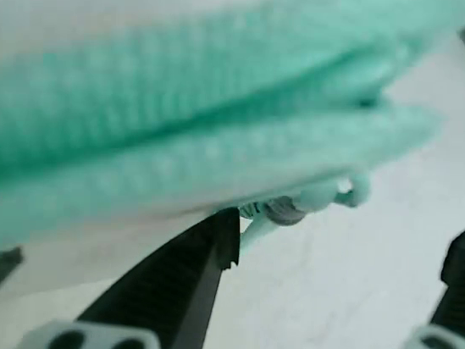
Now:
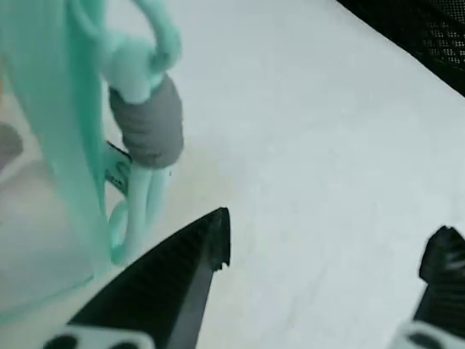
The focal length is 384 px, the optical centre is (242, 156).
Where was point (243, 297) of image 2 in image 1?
[280, 298]
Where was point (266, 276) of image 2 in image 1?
[303, 285]
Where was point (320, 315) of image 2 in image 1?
[340, 331]
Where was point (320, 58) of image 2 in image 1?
[402, 93]
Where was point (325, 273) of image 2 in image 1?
[354, 296]
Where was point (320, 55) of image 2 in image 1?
[403, 90]
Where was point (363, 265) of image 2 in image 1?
[388, 298]
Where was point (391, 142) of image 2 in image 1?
[445, 192]
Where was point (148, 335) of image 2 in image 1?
on the gripper
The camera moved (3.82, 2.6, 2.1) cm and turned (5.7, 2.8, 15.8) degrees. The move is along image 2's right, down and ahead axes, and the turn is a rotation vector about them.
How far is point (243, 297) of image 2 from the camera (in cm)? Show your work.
Same point in image 1: (280, 298)
Lens distortion: small
Corrected for the turn = (280, 298) rotated by (-5.7, -2.8, -15.8) degrees = (306, 328)
Disparity in x = 306 - 243 = 63 px
Pixels from centre = 306 - 242 = 64 px
Depth = (focal length * move right - pixels from centre * move ahead) / disparity = (384 * 3.82 - 64 * 2.1) / 63 = (1466.88 - 134.4) / 63 = 1332.48 / 63 = 21.2 cm
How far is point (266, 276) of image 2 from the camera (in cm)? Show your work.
Same point in image 1: (303, 285)
Lens distortion: small
Corrected for the turn = (303, 285) rotated by (-5.7, -2.8, -15.8) degrees = (325, 307)
Disparity in x = 325 - 266 = 59 px
Pixels from centre = 325 - 242 = 83 px
Depth = (focal length * move right - pixels from centre * move ahead) / disparity = (384 * 3.82 - 83 * 2.1) / 59 = (1466.88 - 174.3) / 59 = 1292.58 / 59 = 21.9 cm
